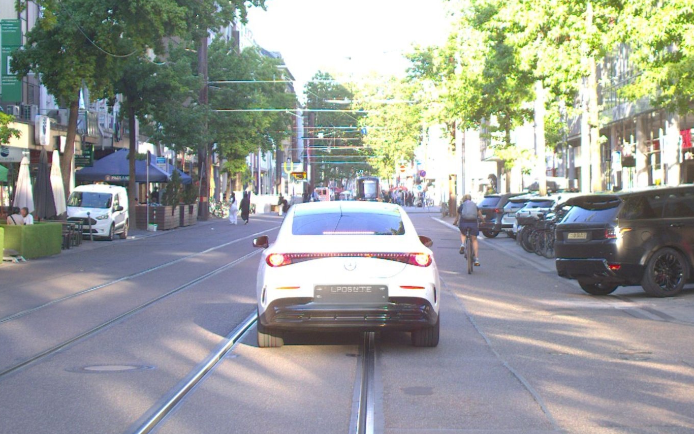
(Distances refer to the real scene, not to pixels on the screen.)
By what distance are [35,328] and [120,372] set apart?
5.42 m

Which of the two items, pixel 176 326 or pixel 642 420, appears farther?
pixel 176 326

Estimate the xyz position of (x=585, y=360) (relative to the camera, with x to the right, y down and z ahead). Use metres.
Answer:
(2.26, 1.35, 16.48)

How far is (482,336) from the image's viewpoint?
1913 cm

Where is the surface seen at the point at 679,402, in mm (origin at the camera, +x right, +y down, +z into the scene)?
(2482, 1372, 12959)

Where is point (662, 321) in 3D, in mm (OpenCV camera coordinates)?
(4041, 1334, 22200)

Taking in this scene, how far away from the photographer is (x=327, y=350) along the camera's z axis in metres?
17.2

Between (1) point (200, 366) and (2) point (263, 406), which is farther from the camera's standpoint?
(1) point (200, 366)

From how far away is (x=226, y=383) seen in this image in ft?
46.9

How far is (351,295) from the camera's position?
16.3m

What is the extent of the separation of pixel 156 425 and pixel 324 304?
178 inches

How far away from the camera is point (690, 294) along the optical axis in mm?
27171

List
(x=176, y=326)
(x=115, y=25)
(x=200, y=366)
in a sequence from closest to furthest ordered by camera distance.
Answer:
(x=200, y=366)
(x=176, y=326)
(x=115, y=25)

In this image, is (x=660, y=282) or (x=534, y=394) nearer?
(x=534, y=394)

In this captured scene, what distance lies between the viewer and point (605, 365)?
15803 mm

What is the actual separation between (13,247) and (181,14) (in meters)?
14.0

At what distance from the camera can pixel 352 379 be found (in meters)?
14.6

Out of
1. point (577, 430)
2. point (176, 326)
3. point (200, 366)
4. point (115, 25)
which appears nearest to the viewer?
point (577, 430)

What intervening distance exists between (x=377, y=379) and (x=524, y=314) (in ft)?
26.8

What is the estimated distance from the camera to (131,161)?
2943 inches

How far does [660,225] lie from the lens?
26.9 m

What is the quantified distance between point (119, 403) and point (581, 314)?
36.8 ft

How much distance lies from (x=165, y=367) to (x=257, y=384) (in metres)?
1.75
